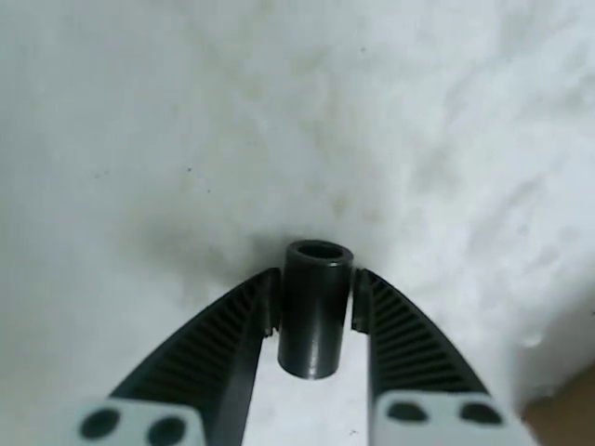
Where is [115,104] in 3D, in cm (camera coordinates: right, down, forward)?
(-5.0, -3.1, 11.1)

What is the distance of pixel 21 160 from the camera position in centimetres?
11.5

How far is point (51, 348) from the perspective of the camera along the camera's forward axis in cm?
13.3

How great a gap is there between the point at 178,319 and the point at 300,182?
0.194ft

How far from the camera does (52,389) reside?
13.8 centimetres

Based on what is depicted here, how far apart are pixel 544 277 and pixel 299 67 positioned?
0.094m

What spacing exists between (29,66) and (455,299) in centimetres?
13.5

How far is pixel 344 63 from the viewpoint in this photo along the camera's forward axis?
110mm

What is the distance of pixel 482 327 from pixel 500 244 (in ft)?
0.093

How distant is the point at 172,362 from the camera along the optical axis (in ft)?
0.301

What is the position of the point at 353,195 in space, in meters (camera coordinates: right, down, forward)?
(0.014, -0.008, 0.120)

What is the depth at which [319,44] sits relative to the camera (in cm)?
10.8

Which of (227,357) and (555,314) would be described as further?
(555,314)

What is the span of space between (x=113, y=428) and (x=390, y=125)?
0.307ft

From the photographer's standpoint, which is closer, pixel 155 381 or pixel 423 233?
pixel 155 381

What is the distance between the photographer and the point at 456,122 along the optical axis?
0.377ft

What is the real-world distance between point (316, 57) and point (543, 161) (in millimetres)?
69

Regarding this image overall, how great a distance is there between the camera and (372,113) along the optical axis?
0.114 metres

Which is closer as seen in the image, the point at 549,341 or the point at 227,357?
the point at 227,357

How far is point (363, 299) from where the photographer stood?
0.115m

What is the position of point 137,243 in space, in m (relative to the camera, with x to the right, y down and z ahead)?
(-0.050, 0.006, 0.124)
